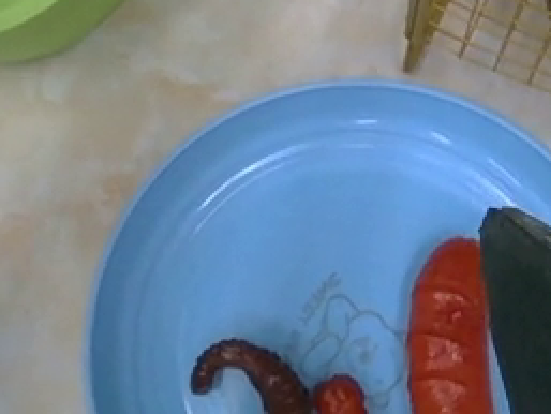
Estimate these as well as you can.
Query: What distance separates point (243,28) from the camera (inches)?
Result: Close to 16in.
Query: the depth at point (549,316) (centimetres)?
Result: 12cm from the camera.
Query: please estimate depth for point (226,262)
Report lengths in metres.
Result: Looks like 0.37m.
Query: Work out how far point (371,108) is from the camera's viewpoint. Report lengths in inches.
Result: It's 15in away.
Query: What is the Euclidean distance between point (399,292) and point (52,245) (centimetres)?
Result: About 14cm apart.
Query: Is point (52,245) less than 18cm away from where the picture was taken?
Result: No.
